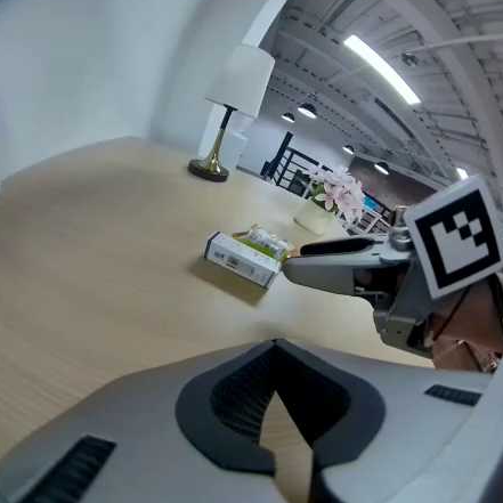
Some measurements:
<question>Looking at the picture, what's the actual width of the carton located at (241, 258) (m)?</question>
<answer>0.041m</answer>
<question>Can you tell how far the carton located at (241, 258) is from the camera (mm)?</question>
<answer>222mm</answer>
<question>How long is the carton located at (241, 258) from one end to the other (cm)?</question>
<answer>10.2cm</answer>
